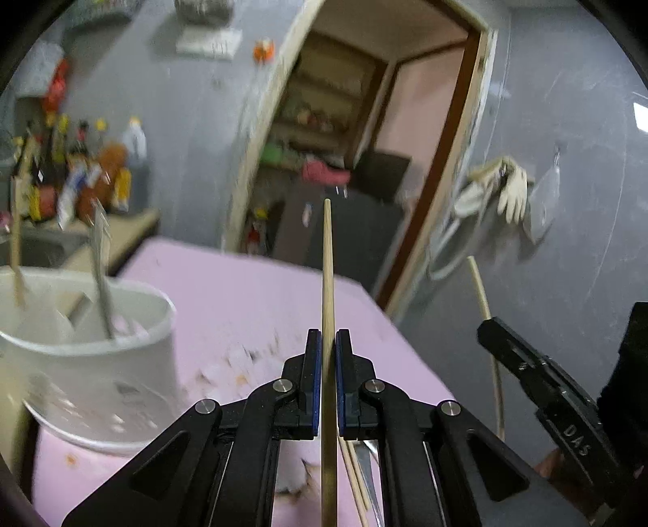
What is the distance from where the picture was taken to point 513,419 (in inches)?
21.30

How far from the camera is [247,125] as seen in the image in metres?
0.555

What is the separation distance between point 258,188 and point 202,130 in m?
1.385

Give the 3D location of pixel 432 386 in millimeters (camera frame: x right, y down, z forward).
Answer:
(156, 164, 311)

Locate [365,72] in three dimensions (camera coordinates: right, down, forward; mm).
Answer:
(336, -1701, 1581)

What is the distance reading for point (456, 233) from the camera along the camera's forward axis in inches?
35.11

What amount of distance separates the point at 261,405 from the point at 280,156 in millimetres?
1922

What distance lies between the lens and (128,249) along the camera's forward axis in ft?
1.253

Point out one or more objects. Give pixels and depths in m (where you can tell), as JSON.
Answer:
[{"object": "pink flowered tablecloth", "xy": [251, 292], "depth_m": 0.390}, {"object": "metal utensil", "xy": [367, 454], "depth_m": 0.198}, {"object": "white utensil cup", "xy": [85, 357]}, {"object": "grey floor", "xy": [547, 284]}, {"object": "long wooden chopstick", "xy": [327, 284], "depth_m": 0.147}]

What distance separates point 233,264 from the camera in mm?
444

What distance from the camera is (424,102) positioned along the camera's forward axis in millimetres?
1172

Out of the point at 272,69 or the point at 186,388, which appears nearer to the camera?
the point at 186,388

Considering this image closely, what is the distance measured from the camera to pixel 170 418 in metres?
0.134

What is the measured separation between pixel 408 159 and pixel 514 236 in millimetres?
715

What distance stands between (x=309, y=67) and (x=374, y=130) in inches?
30.07

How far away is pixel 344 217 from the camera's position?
3.829 ft

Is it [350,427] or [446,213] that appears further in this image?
[446,213]

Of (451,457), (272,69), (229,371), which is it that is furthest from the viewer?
(272,69)
